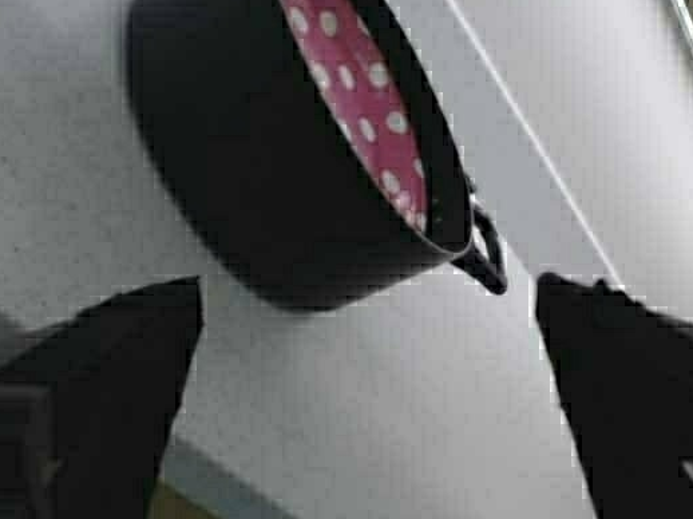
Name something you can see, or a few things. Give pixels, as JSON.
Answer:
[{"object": "pot", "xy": [299, 149]}]

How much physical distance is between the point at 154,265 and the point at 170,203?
41 mm

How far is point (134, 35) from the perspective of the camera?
0.417m

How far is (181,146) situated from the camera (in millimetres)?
400

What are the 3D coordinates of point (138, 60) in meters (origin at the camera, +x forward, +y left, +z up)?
(0.408, 0.094, 0.090)

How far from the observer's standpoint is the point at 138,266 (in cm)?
34.4

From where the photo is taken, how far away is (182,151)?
1.310 ft

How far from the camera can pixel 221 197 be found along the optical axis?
404mm

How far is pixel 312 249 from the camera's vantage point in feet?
1.362

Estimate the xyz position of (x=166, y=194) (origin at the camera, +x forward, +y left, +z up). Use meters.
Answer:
(0.385, 0.077, 0.028)

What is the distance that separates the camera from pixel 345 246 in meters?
0.420

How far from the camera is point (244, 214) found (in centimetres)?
40.6
